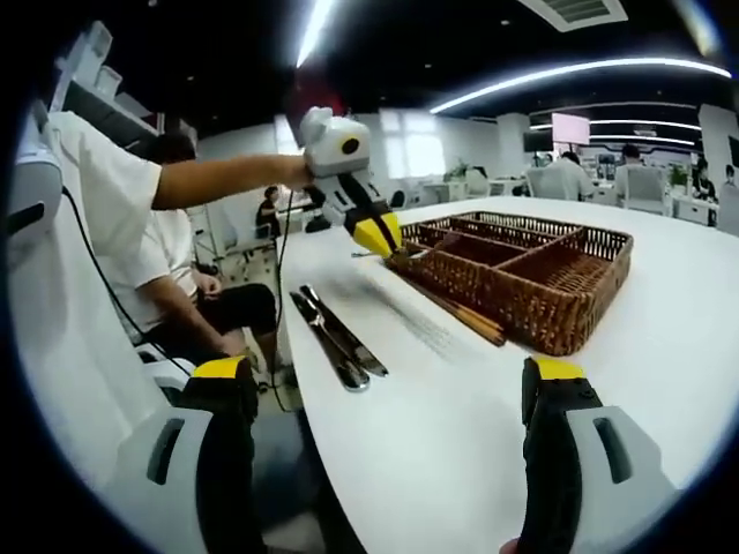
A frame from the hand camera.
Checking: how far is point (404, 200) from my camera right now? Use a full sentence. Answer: The range from the camera to point (404, 200) is 439.6cm.
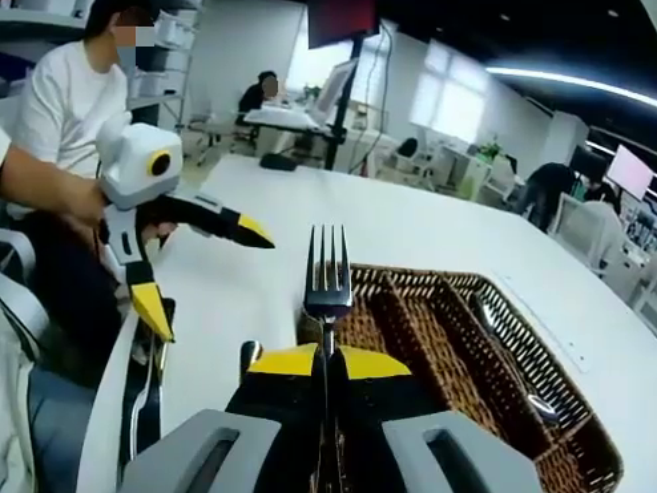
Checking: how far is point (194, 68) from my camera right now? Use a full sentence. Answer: The range from the camera to point (194, 68) is 283.7cm.
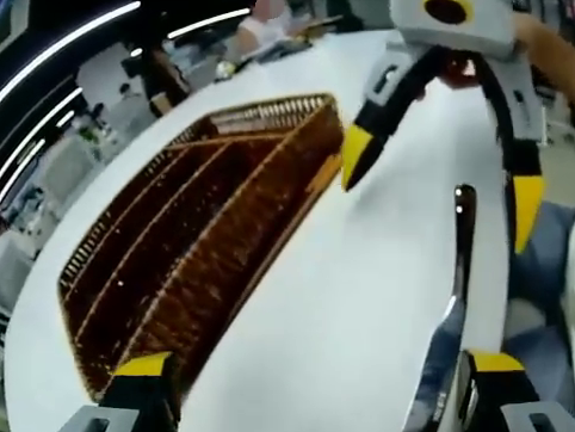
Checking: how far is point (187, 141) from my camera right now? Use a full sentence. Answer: The range from the camera to point (187, 141) is 38.6cm.
